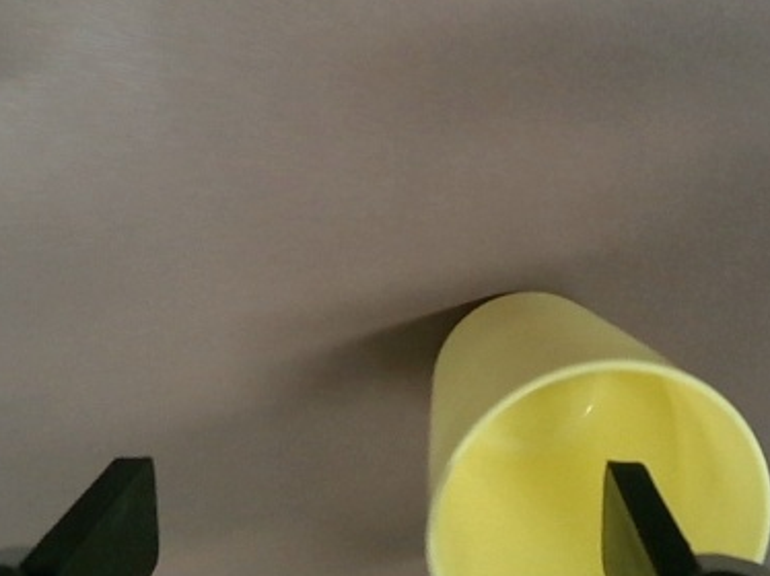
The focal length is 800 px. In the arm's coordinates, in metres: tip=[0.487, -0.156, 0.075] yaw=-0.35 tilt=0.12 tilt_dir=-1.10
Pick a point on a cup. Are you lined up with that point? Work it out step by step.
Cup: at (519, 509)
Spot straight below the gripper: (371, 369)
Gap right in the picture ≈ 0.038 m
Gap up in the picture ≈ -0.029 m
Picture right, in the arm's axes = (cos(yaw), sin(yaw)) = (cos(-0.35), sin(-0.35)) = (0.939, -0.343)
Picture up, in the arm's axes = (-sin(yaw), cos(yaw)) = (0.343, 0.939)
Move = gap right × picture right + gap up × picture up = 0.038 × (0.939, -0.343) + (-0.029) × (0.343, 0.939) = (0.026, -0.040) m
New position = tip + move = (0.487, -0.156) + (0.026, -0.040) = (0.513, -0.196) m
Length of the move = √(0.026² + (-0.040)²) = 0.048 m
Lined up (within 0.02 m)? 0.048 ≥ 0.02, so no
